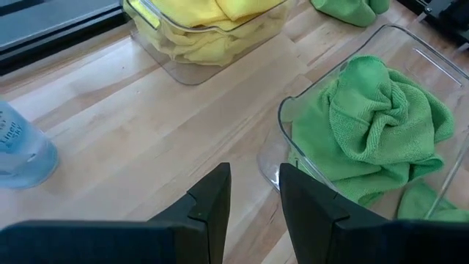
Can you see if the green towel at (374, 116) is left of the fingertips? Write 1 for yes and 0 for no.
0
